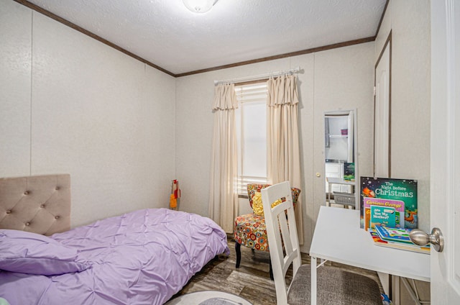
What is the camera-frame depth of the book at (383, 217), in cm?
130.5
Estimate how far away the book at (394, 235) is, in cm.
113.9
